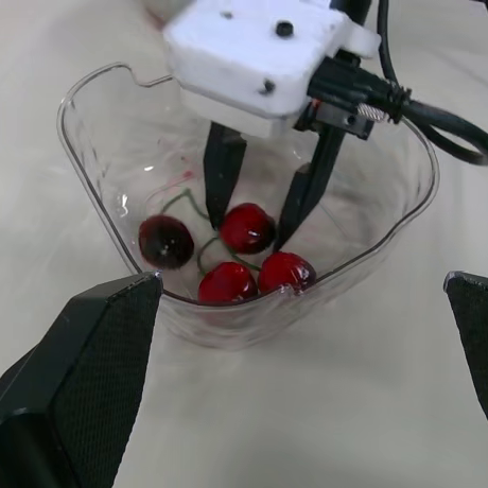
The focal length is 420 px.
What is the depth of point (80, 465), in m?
0.062
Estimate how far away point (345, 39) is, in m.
0.150
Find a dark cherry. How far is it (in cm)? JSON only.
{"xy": [164, 239], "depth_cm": 22.1}
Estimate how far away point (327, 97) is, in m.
0.140
